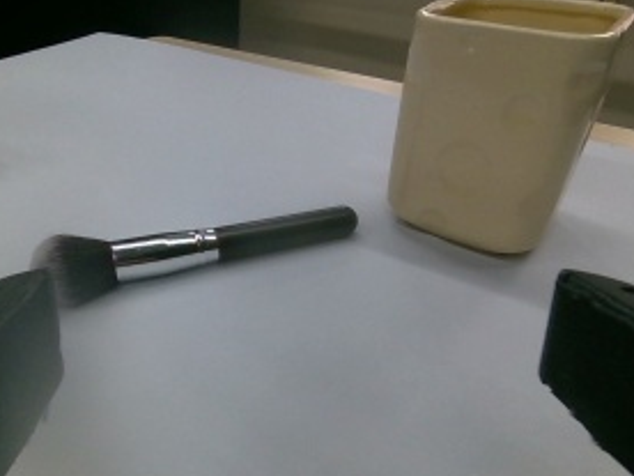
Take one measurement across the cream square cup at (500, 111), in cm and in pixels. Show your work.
True span ≈ 8.4 cm
Edge pixels: (404, 79), (587, 140)
Span in the image = √((587 - 404)² + (140 - 79)²) = 193 px
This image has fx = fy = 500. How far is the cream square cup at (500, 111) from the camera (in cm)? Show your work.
Distance from the camera = focal length · true span / span in the image = 500 · 8.4 / 193 = 21.8 cm
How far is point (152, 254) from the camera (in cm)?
23.8
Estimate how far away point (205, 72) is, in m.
0.51
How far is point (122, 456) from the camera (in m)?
0.17
